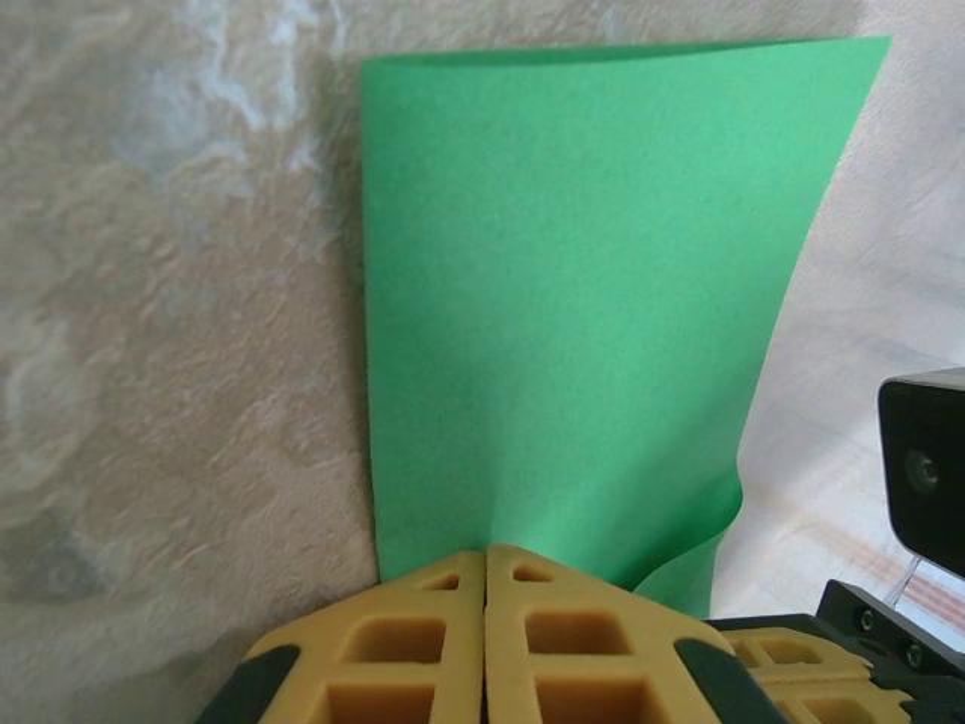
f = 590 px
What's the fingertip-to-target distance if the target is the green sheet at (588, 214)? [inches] 2.3
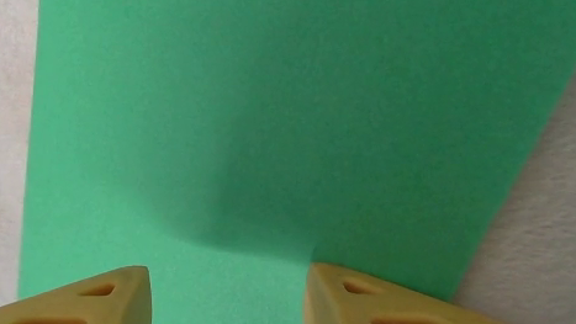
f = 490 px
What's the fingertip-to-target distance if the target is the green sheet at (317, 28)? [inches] 2.0
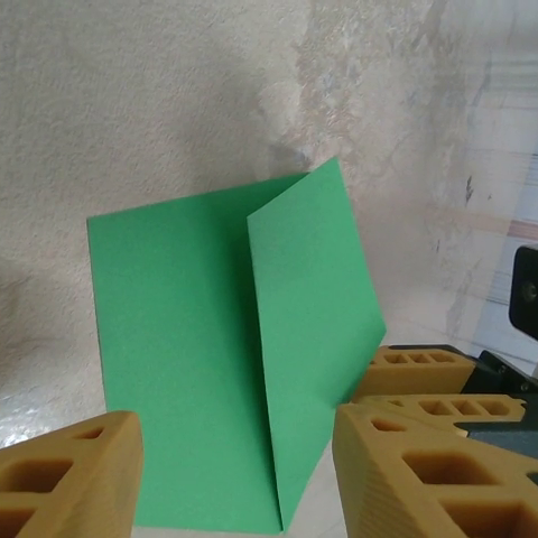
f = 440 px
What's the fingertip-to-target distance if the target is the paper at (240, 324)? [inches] 2.4
